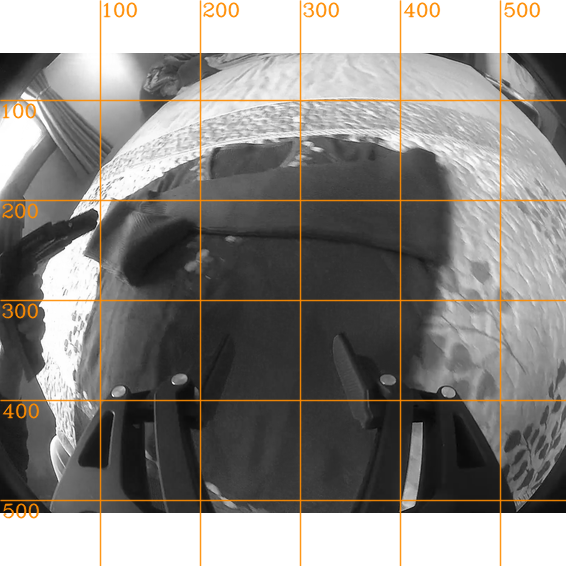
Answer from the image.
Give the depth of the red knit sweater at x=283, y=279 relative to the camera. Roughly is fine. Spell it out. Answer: Nineteen centimetres
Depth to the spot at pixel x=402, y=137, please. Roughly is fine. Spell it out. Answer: Twenty-three centimetres
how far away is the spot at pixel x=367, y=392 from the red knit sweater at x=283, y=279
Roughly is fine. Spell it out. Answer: Thirteen centimetres
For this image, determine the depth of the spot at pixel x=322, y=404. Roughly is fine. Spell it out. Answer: Fourteen centimetres
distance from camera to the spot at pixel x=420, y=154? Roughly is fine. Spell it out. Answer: Seventeen centimetres
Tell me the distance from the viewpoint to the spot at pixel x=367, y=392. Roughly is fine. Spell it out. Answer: Seven centimetres
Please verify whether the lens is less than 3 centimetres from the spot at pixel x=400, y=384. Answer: No
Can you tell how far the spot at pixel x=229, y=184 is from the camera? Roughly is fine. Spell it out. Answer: Twenty-seven centimetres
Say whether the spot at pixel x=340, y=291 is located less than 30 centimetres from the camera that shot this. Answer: Yes
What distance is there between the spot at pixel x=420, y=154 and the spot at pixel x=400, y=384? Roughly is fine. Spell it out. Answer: Twenty-three centimetres
